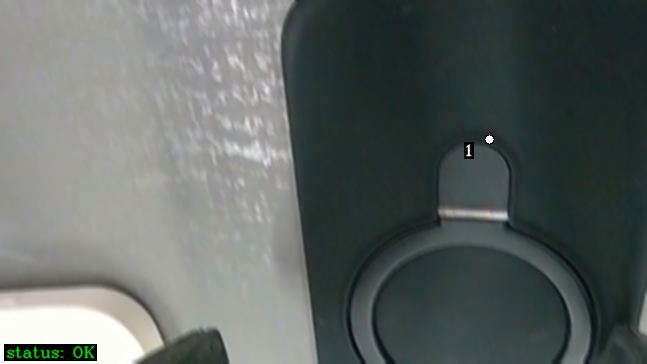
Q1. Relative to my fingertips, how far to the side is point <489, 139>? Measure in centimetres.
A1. right by 1.5

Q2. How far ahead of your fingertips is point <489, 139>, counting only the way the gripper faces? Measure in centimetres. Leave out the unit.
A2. 2.0

